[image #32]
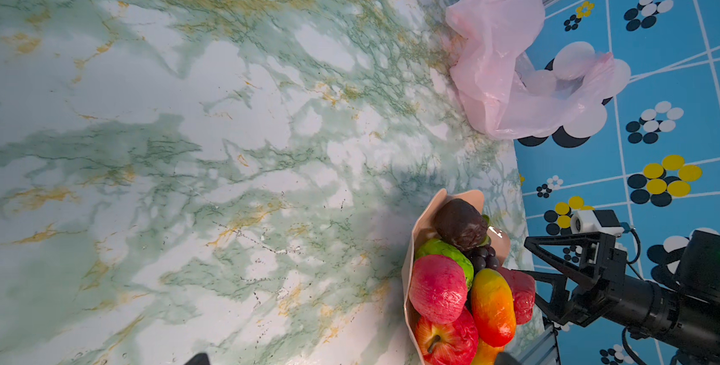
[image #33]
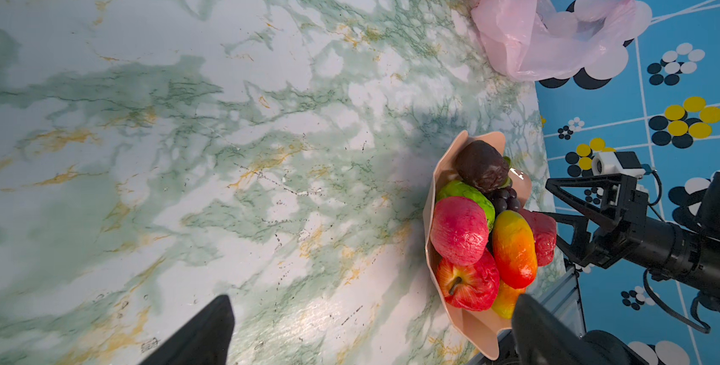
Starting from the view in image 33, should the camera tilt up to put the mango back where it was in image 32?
yes

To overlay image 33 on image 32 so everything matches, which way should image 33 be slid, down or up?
down

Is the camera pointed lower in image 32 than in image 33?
no

